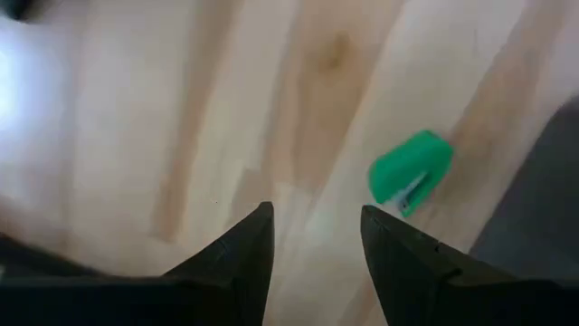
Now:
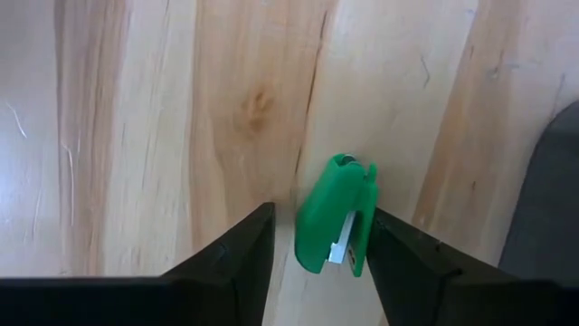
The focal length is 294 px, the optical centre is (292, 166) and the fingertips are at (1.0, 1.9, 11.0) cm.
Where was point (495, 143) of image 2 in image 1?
[518, 111]
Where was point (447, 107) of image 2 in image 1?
[486, 75]
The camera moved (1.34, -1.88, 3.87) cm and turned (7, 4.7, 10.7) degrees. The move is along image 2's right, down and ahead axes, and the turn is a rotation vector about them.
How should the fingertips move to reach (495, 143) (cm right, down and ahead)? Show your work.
In image 1: (518, 111)
Lens distortion: small
Without the rotation = (518, 111) rotated by (-7, -4.7, -10.7) degrees = (468, 114)
Disparity in y = 114 - 143 = -29 px
Pixels from centre = 114 - 166 = -52 px
Depth = (focal length * move down - pixels from centre * move ahead) / disparity = (294 * (-1.88) - (-52) * 3.87) / (-29) = (-552.72 - (-201.24)) / (-29) = -351.48 / (-29) = 12.1 cm
Right of the camera: about 8.5 cm
Down from the camera: about -0.9 cm
Offset = (right, down, depth) - fingertips = (8.5, -0.9, 12.1) - (1.0, 1.9, 11.0) = (7.5, -2.8, 1.1) cm
Would the fingertips close on that exact spot? no
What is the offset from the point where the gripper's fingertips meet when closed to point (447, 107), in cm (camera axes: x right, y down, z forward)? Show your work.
In image 1: (486, 75)
Lens distortion: small, but there's too little parallax to triangulate reliably
Depth: about 10.7 cm
Right of the camera = (x - centre x) * depth / focal length = (447 - 292) * 10.7 / 294 = 5.6 cm
Down from the camera = (y - centre y) * depth / focal length = (107 - 166) * 10.7 / 294 = -2.1 cm
Offset = (right, down, depth) - fingertips = (5.6, -2.1, 10.7) - (1.0, 1.9, 11.0) = (4.6, -4.0, -0.3) cm
Would the fingertips close on that exact spot? no
